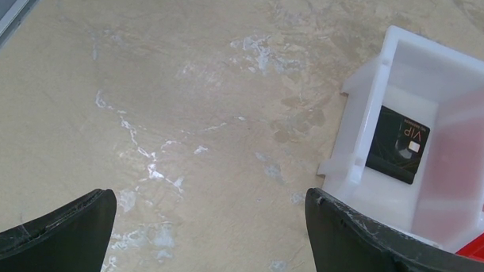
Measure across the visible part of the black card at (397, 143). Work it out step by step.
True size: about 6.5 cm
Edges: (388, 176), (406, 117)
Size in pixels = sqrt((406 - 388)^2 + (176 - 117)^2) = 62 px
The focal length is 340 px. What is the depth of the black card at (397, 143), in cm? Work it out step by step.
Distance from the camera = focal length * true size / size in pixels = 340 * 6.5 / 62 = 35.6 cm
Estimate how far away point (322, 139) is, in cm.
34.6
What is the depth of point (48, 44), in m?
0.333
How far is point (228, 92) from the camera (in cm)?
34.4
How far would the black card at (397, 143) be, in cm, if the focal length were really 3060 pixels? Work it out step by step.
Distance from the camera = focal length * true size / size in pixels = 3060 * 6.5 / 62 = 320.8 cm
